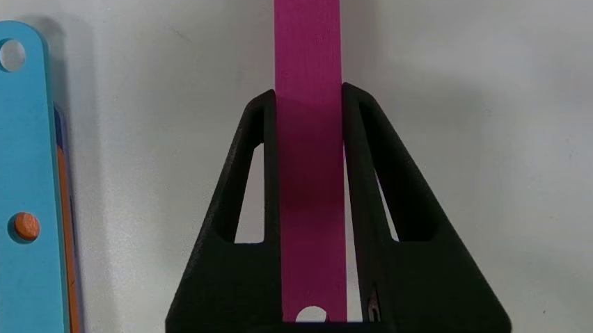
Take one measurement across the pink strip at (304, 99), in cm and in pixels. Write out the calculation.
Actual size: about 1.8 cm
Endpoints: (276, 100), (341, 98)
Apparent size = sqrt((341 - 276)^2 + (100 - 98)^2) = 65 px
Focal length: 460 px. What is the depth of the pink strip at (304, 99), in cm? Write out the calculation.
Depth = focal length * actual size / apparent size = 460 * 1.8 / 65 = 12.7 cm
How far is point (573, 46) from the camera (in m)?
0.138
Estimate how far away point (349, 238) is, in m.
0.137
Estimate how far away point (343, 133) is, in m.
0.119
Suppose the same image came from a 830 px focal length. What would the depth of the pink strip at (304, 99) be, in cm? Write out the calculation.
Depth = focal length * actual size / apparent size = 830 * 1.8 / 65 = 23.0 cm
